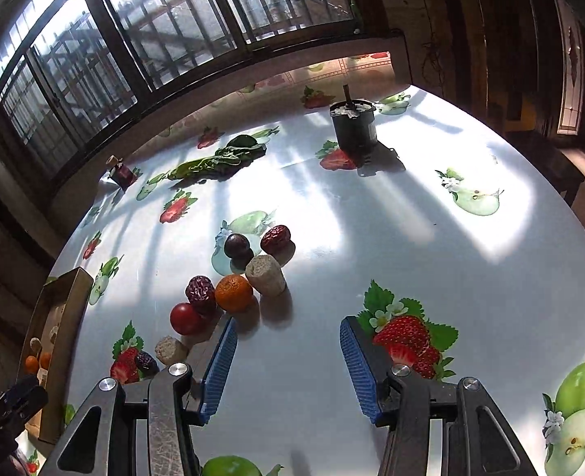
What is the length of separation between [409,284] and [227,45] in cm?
138.3

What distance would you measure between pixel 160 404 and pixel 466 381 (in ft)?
0.328

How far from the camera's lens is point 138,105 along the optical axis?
3.665 feet

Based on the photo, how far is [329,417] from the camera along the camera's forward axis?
0.429 feet

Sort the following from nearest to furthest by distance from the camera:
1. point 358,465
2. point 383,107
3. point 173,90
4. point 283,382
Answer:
point 358,465
point 283,382
point 383,107
point 173,90

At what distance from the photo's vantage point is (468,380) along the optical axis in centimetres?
6.1

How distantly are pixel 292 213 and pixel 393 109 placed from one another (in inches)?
11.34

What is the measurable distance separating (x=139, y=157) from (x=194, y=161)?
0.373 meters

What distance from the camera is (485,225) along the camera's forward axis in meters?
0.183

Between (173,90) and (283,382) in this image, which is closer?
(283,382)

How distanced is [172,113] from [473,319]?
1.402 m

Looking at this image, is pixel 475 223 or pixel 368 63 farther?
pixel 368 63

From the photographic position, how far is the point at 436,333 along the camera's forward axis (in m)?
0.145

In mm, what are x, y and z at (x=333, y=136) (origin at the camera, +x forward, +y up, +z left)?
(370, 161, -64)

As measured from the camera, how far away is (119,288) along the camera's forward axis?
0.942 ft

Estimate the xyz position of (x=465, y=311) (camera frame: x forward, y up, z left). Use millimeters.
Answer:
(146, -51, -128)

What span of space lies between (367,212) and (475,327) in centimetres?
14.9

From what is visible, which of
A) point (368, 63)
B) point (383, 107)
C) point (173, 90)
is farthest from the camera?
point (173, 90)

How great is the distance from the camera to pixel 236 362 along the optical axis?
0.176 m

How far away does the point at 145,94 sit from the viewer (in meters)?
1.089

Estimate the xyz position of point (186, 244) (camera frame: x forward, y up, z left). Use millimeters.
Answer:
(296, -7, 134)

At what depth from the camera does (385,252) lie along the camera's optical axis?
204 millimetres

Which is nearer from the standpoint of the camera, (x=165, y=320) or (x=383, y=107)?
(x=165, y=320)
